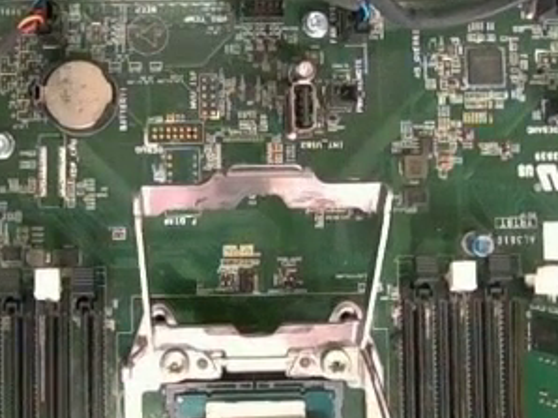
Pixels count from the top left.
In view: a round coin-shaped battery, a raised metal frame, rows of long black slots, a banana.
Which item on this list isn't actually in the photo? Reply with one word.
Banana
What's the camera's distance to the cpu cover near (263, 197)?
226 millimeters
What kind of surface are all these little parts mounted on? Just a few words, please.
A green circuit board
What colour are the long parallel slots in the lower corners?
The long slots are mostly black.
